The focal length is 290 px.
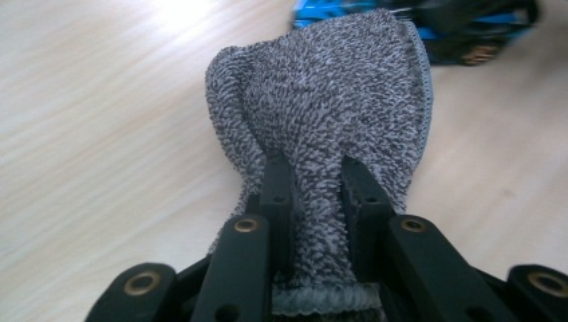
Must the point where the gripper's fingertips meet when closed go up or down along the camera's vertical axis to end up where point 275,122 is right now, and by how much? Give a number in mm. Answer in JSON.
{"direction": "up", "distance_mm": 21}

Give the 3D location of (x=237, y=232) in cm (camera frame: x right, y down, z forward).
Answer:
(-1.1, 1.6, 6.6)

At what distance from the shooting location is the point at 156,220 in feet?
0.50

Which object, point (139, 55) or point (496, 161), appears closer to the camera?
point (496, 161)

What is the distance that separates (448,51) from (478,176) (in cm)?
8.2

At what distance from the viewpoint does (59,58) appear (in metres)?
0.20

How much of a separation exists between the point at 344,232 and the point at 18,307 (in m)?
0.16

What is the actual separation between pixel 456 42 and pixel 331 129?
0.457 ft

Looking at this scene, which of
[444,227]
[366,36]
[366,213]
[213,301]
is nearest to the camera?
[213,301]

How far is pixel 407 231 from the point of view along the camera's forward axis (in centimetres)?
6.6

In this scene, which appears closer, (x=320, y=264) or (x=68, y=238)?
(x=320, y=264)

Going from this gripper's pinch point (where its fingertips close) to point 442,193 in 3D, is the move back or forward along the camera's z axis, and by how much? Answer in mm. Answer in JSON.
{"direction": "forward", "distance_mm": 47}

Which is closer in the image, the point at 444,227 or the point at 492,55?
the point at 444,227

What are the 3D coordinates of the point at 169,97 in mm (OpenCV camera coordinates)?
(-73, -41, 184)

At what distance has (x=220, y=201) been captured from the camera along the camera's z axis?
0.516 ft

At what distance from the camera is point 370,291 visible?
0.08m

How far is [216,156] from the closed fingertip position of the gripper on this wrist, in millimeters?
74

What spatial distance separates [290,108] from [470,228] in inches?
4.83

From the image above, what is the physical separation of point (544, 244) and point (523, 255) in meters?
0.01

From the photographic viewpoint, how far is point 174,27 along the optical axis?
20.9 centimetres

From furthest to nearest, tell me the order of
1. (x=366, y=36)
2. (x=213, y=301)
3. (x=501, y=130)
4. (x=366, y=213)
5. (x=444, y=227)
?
(x=501, y=130), (x=444, y=227), (x=366, y=36), (x=366, y=213), (x=213, y=301)

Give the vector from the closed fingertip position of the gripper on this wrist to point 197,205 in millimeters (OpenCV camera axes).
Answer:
(-56, 17, 43)

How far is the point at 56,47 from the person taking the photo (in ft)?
0.65

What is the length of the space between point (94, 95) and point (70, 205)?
0.07 m

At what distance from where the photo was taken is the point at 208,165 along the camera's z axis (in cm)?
16.6

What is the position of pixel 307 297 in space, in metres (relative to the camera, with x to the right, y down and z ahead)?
(0.006, 0.037, 0.078)

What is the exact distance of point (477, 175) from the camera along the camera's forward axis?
0.17 metres
